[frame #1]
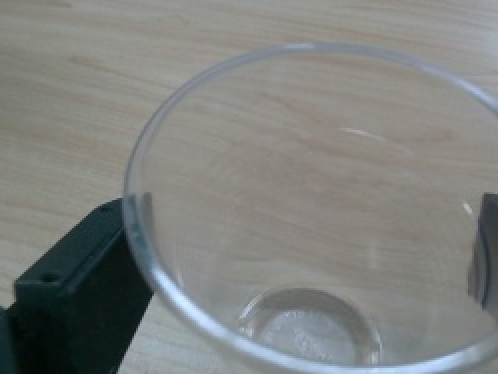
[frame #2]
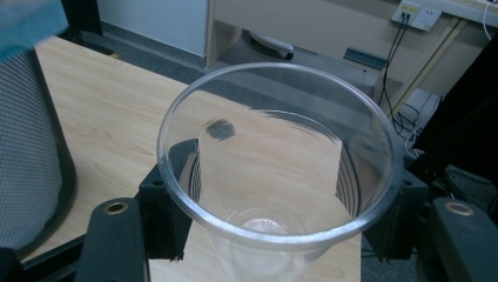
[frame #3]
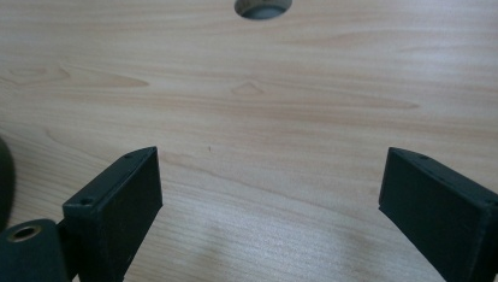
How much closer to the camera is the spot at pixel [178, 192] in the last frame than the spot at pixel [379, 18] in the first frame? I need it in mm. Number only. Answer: 137
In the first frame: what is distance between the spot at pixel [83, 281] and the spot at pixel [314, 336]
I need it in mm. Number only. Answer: 83
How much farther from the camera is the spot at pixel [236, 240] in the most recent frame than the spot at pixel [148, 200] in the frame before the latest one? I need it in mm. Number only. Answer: 51
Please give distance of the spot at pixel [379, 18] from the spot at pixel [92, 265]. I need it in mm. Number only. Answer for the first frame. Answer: 265
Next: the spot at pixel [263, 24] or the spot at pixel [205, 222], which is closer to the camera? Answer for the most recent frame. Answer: spot at pixel [205, 222]
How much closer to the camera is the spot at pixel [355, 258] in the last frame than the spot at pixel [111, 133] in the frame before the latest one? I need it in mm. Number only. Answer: 275
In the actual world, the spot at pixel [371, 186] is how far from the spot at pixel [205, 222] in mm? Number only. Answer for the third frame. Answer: 86
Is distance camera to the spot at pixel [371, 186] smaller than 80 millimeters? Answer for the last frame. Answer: no
